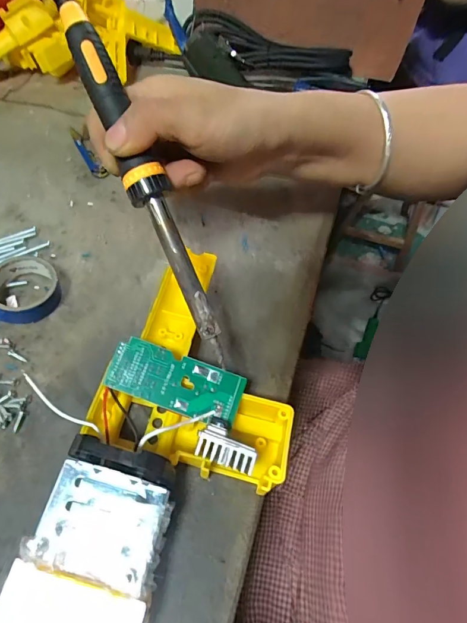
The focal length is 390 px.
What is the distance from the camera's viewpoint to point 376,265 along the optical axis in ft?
4.720

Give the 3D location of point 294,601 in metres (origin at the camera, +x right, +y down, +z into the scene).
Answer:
(0.050, 0.247, 0.353)

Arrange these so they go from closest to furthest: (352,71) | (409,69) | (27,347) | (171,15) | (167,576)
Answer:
(167,576)
(27,347)
(171,15)
(352,71)
(409,69)

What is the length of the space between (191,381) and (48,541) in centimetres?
10.6

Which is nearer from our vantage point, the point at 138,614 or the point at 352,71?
the point at 138,614

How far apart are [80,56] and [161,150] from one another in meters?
0.064

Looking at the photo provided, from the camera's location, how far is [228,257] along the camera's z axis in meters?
0.332

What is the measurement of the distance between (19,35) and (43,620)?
54.6cm

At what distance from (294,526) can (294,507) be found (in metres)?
0.017

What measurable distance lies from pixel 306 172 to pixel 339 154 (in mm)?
24

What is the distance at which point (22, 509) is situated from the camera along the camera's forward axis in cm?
21.6

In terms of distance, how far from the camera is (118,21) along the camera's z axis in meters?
0.469

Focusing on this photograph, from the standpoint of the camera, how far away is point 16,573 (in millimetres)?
180

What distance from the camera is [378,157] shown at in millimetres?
285

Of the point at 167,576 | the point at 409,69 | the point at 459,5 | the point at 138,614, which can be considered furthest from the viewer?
the point at 409,69

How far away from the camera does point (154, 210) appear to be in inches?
8.39

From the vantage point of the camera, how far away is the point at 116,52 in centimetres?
45.7

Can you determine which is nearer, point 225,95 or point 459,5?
point 225,95

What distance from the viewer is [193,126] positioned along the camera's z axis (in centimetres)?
19.9

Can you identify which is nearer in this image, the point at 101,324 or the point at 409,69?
the point at 101,324

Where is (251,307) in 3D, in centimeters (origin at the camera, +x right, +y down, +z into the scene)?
(1.3, -0.4, 31.4)

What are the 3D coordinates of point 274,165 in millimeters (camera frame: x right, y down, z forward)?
(26, -95, 251)

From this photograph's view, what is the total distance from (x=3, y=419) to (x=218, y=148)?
0.213 meters
